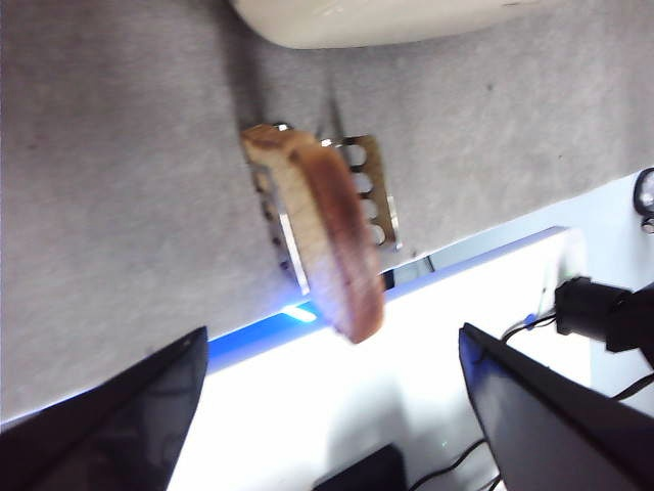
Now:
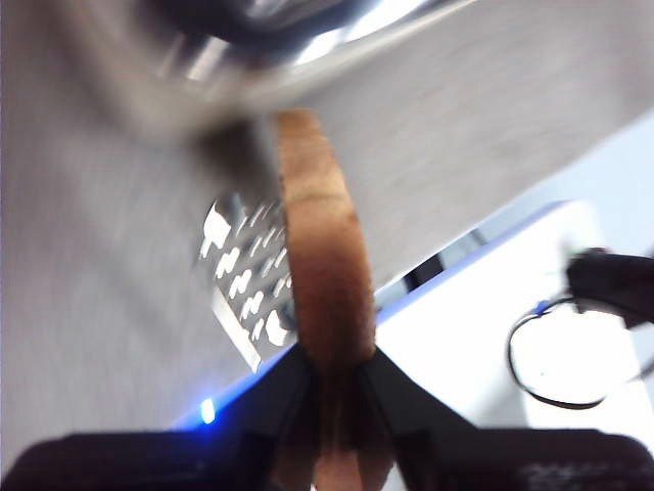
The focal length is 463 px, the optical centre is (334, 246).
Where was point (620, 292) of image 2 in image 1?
[609, 315]
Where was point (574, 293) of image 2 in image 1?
[559, 312]
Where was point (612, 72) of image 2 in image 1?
[626, 121]
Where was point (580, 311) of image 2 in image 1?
[564, 332]
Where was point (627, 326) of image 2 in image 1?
[607, 350]
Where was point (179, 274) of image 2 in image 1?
[229, 189]
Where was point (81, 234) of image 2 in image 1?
[144, 113]
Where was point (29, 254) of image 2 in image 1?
[83, 116]
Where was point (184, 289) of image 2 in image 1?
[230, 207]
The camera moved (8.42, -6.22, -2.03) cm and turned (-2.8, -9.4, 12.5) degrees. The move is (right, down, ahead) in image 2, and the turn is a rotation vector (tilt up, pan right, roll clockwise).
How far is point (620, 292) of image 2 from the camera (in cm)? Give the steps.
In image 1: (609, 315)
Lens distortion: small
With the camera's turn undone = (609, 315) rotated by (2.8, 9.4, -12.5) degrees = (730, 222)
Disparity in x = 730 - 620 = 110 px
Pixels from centre = 730 - 334 = 396 px
Depth = (focal length * move right - pixels from centre * move ahead) / disparity = (463 * 8.42 - 396 * (-2.03)) / 110 = (3898.46 - (-803.88)) / 110 = 4702.34 / 110 = 42.7 cm
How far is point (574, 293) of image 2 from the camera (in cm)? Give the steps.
In image 1: (559, 312)
Lens distortion: small
With the camera's turn undone = (559, 312) rotated by (2.8, 9.4, -12.5) degrees = (668, 231)
Disparity in x = 668 - 574 = 94 px
Pixels from centre = 668 - 334 = 334 px
Depth = (focal length * move right - pixels from centre * move ahead) / disparity = (463 * 8.42 - 334 * (-2.03)) / 94 = (3898.46 - (-678.02)) / 94 = 4576.48 / 94 = 48.7 cm
